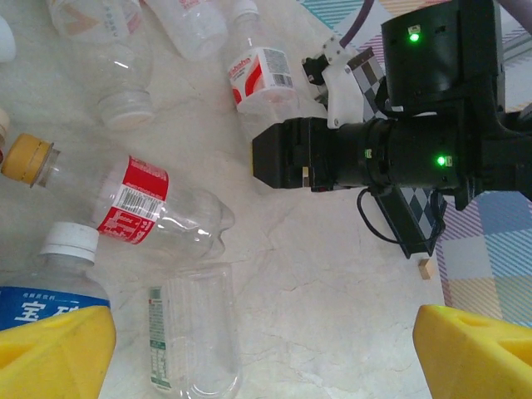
[request] Distance from the end of the fingers to the red-and-white bottle at (x=262, y=79), please. Answer in meters. Reply in plain English.
[reply] From the end effector fingertips to the red-and-white bottle at (x=262, y=79) it is 0.296 m.
[request] Distance from the end of the fingers to the V-logo bottle at (x=83, y=17), please. Answer in meters. Reply in plain English.
[reply] From the end effector fingertips to the V-logo bottle at (x=83, y=17) it is 0.256 m.
[request] Distance from the end of the fingers to the yellow-cap bottle at (x=133, y=208), please. Answer in meters. Reply in plain English.
[reply] From the end effector fingertips to the yellow-cap bottle at (x=133, y=208) it is 0.154 m.
